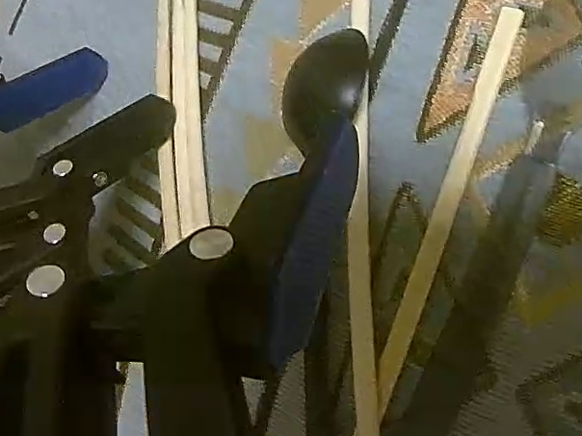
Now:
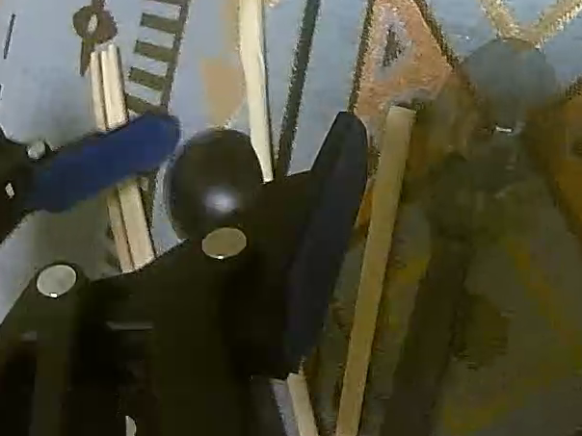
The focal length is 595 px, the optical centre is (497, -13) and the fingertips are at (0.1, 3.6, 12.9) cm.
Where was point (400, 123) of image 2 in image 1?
[510, 22]
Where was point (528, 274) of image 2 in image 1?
out of view
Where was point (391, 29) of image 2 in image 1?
out of view
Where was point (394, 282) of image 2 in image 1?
[481, 171]
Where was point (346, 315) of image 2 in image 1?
[425, 202]
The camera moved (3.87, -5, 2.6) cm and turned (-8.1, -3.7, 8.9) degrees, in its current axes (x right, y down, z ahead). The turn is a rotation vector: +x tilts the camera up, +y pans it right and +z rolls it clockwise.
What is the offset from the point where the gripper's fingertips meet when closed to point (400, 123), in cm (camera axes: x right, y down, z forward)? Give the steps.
Match in image 1: (510, 22)
Lens distortion: small
Without the rotation = (510, 22) rotated by (8.1, 3.7, -8.9) degrees = (547, -67)
Shift in y = -67 - 123 = -190 px
Pixels from centre = -67 - (-13) = -54 px
Depth = (focal length * move down - pixels from centre * move ahead) / shift = (595 * (-5) - (-54) * 2.6) / (-190) = (-2975 - (-140.4)) / (-190) = -2834.6 / (-190) = 14.9 cm
Right of the camera = (x - centre x) * depth / focal length = (400 - 497) * 14.9 / 595 = -2.4 cm
Down from the camera = (y - centre y) * depth / focal length = (123 - (-13)) * 14.9 / 595 = 3.4 cm
From the fingertips = (right, down, depth) - fingertips = (-2.4, 3.4, 14.9) - (0.1, 3.6, 12.9) = (-2.5, -0.2, 2.0) cm
Between the fingers? no
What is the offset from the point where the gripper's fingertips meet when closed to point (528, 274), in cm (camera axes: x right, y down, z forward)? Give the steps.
Match in image 1: out of view, so can't triangulate
Estimated depth ≈ 12.7 cm
Right of the camera ≈ 0.7 cm
Down from the camera ≈ 6.7 cm
From the fingertips = (right, down, depth) - fingertips = (0.7, 6.7, 12.7) - (0.1, 3.6, 12.9) = (0.6, 3.1, -0.2) cm
Between the fingers? no
